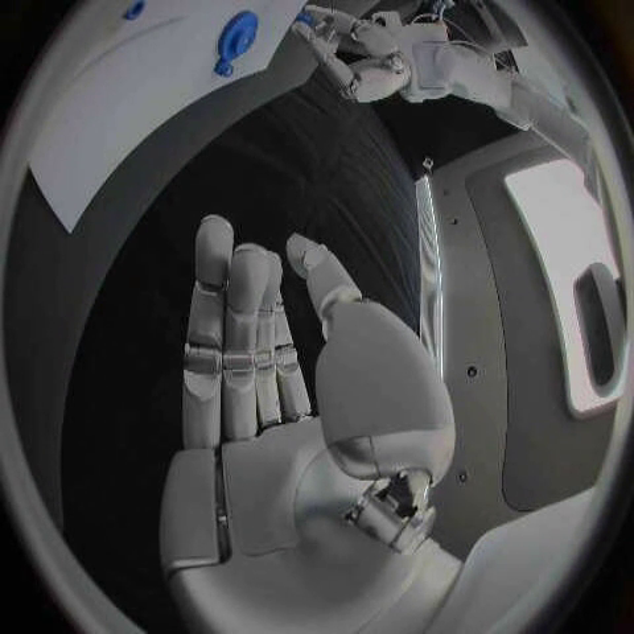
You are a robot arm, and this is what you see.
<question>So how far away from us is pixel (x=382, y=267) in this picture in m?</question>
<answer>1.27</answer>
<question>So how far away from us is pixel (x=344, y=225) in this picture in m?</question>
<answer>1.01</answer>
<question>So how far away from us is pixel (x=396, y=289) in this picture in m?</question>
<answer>1.41</answer>
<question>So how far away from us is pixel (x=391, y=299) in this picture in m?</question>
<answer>1.32</answer>
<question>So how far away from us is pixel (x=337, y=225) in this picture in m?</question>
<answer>0.96</answer>
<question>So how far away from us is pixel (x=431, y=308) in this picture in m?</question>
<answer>1.72</answer>
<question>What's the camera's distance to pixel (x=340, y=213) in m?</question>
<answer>0.99</answer>
